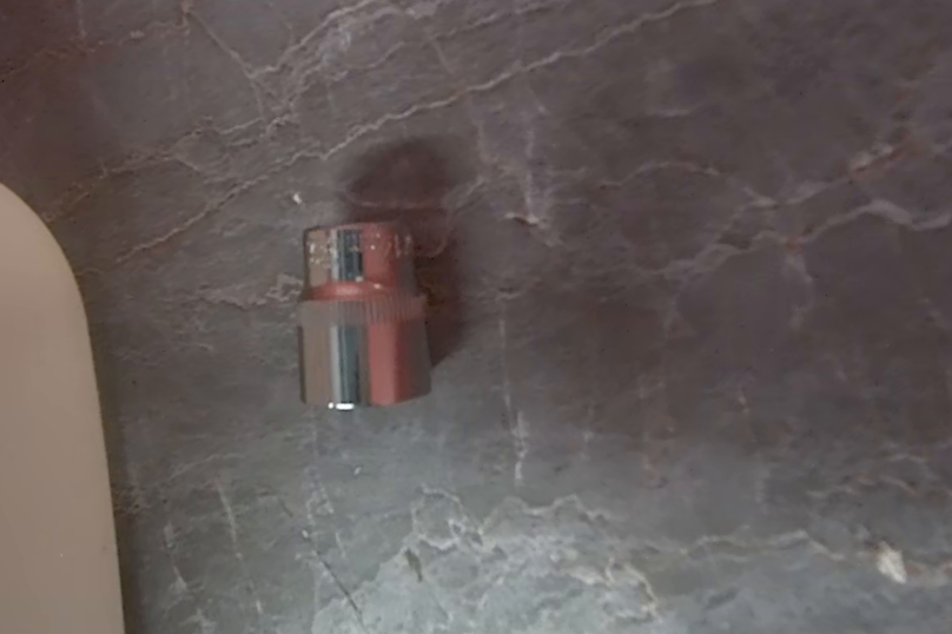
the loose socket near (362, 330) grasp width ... 2.3 cm
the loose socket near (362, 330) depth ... 13.6 cm
